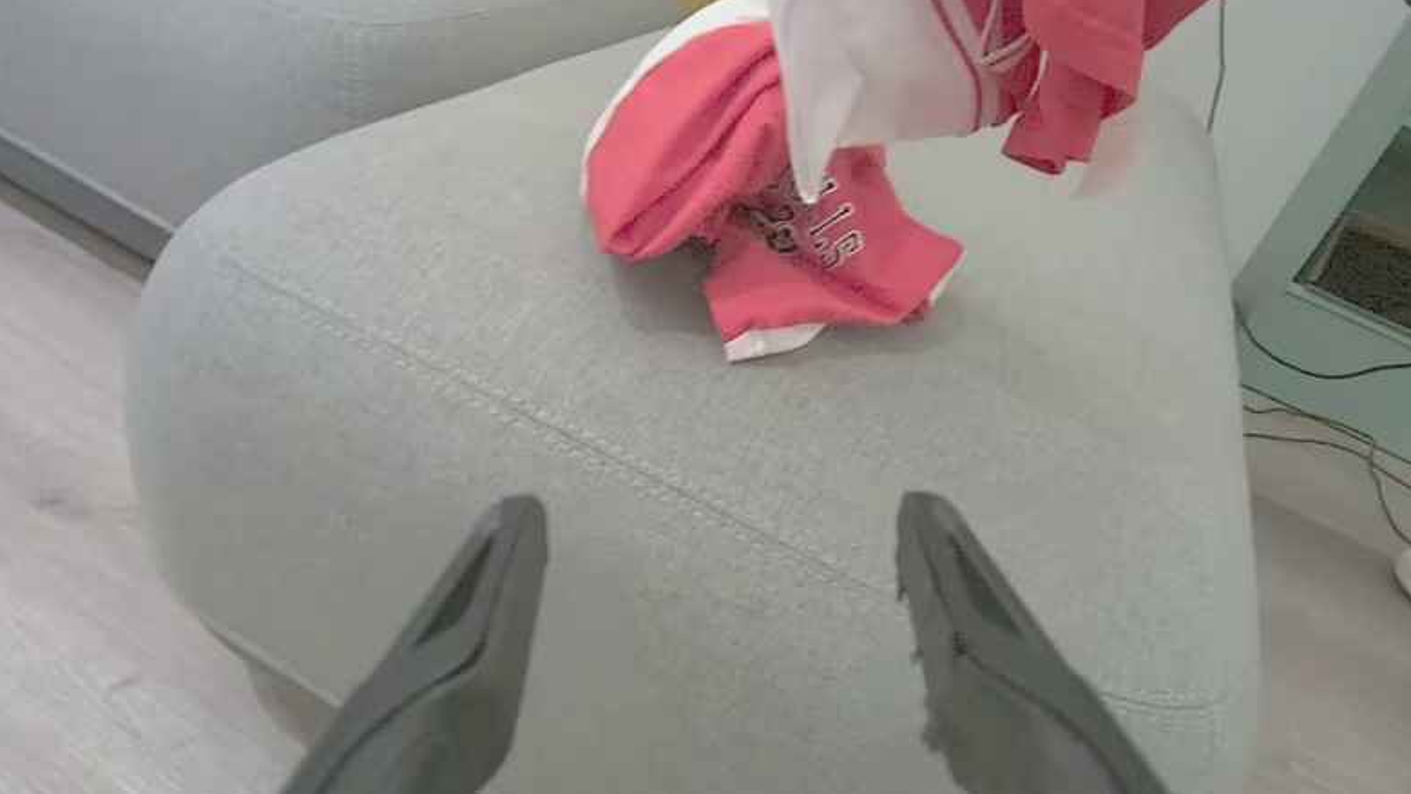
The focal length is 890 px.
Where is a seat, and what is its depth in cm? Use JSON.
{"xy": [680, 390], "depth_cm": 36.1}
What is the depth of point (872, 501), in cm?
34.4
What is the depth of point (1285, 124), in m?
1.253
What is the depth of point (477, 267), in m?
0.392
